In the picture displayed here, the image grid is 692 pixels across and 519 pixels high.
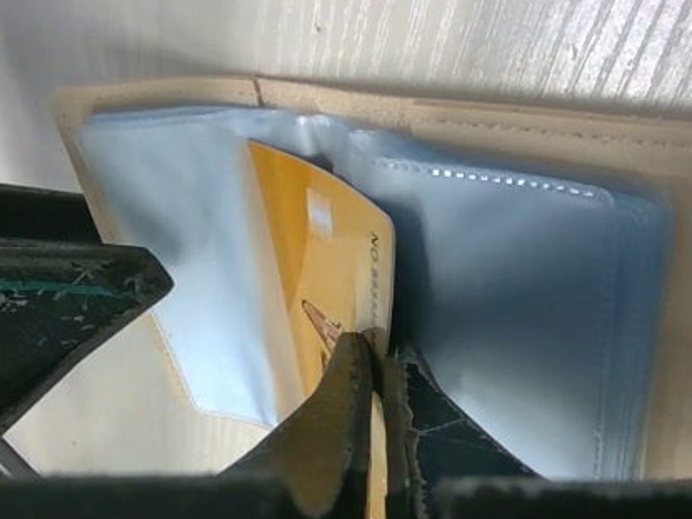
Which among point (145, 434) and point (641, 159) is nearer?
point (641, 159)

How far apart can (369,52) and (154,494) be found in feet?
0.35

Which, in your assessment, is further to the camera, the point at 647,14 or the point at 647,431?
the point at 647,431

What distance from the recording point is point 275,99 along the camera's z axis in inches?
5.88

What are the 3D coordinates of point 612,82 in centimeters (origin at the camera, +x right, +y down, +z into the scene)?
(3.9, -2.6, 10.3)

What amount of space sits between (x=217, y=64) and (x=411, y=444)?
0.10 metres

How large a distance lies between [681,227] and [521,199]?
2.6 cm

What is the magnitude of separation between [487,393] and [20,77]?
0.536 feet

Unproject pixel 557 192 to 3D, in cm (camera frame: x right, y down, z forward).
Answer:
(3.5, -1.1, 11.6)

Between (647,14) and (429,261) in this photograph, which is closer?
(647,14)

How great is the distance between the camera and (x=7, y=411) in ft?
0.56

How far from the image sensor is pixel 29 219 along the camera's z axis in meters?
0.19

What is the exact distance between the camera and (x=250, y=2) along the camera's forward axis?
0.470 feet

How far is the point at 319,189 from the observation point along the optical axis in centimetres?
14.7

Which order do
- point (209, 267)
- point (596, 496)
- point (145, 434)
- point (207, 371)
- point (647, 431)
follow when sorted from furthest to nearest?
1. point (145, 434)
2. point (207, 371)
3. point (209, 267)
4. point (647, 431)
5. point (596, 496)

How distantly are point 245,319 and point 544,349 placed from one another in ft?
0.28

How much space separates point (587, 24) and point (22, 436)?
38.0 cm

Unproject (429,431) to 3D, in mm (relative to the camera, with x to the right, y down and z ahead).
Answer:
(11, 22, 91)

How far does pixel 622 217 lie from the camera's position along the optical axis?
4.36 inches

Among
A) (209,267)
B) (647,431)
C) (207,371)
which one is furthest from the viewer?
(207,371)

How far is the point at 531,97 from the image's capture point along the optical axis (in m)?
0.11

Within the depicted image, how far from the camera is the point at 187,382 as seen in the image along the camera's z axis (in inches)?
8.60

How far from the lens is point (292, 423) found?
9.6 cm
